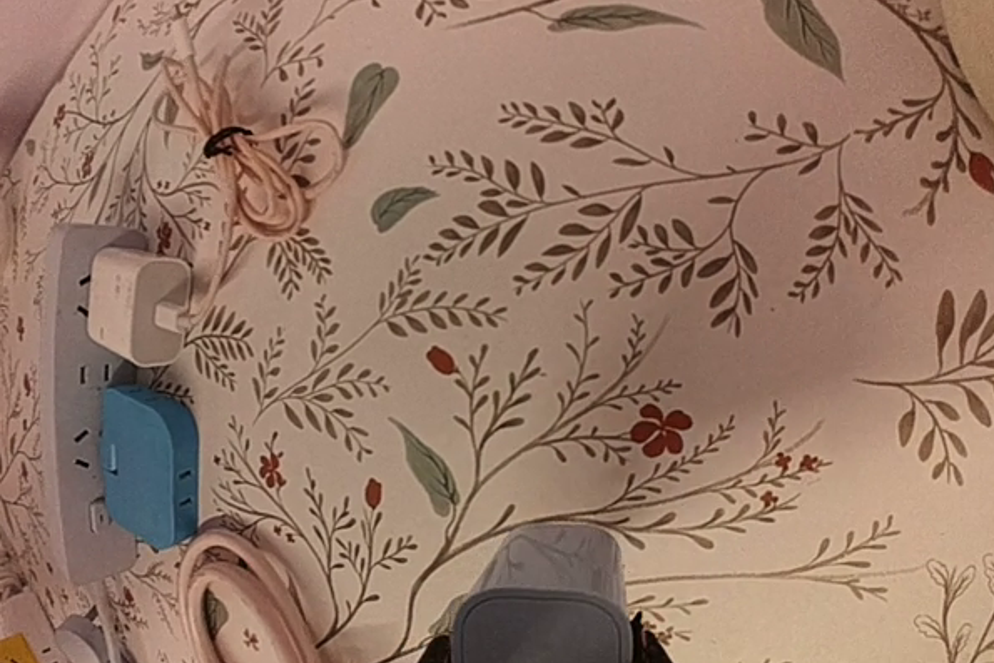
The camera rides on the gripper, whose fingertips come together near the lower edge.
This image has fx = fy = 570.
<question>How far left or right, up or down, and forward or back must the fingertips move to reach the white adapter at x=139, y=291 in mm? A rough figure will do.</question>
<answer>Left 148 mm, then up 39 mm, then forward 108 mm.</answer>
